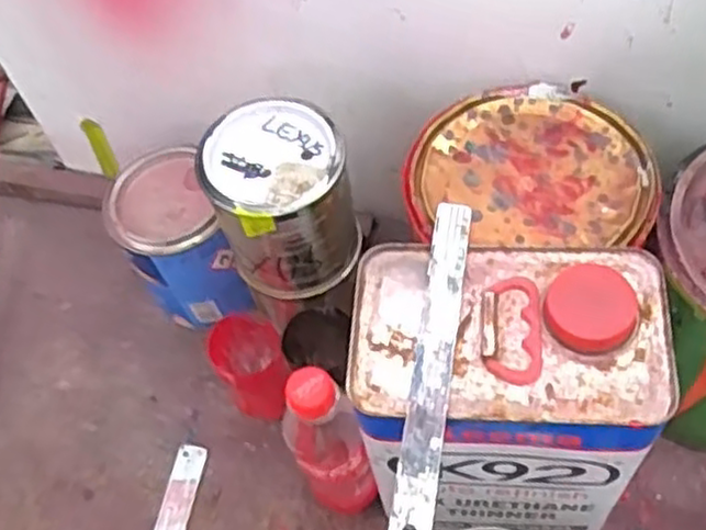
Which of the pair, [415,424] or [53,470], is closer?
[415,424]

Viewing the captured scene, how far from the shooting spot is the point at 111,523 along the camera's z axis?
64.8 centimetres

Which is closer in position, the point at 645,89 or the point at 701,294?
the point at 701,294

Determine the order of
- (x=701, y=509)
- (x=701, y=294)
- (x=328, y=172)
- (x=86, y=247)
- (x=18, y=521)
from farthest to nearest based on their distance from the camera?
(x=86, y=247) → (x=18, y=521) → (x=701, y=509) → (x=328, y=172) → (x=701, y=294)

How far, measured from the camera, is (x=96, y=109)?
74.7 cm

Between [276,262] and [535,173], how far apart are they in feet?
0.642

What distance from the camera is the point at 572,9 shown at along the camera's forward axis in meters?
0.520

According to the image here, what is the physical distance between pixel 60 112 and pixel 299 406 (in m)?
0.433

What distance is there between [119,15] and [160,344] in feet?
0.934

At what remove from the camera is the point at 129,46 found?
26.26 inches

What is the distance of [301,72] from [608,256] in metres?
0.303

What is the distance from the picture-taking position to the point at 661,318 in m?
0.420

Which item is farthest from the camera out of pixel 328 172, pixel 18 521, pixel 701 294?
pixel 18 521

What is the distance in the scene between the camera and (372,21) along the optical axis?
57.2 centimetres

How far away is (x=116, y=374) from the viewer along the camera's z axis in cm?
71.4

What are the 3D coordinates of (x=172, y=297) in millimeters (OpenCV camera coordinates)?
(-154, 28, 687)

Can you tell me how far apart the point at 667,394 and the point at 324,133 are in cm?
28.8

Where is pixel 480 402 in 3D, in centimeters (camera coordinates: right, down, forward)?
(6.5, 7.0, 40.4)

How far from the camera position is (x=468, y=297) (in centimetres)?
43.9

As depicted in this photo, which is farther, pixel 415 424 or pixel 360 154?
pixel 360 154

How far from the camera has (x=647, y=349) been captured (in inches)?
16.20

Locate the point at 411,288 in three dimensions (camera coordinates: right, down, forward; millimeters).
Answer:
(33, 13, 447)

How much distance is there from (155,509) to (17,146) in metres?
0.446
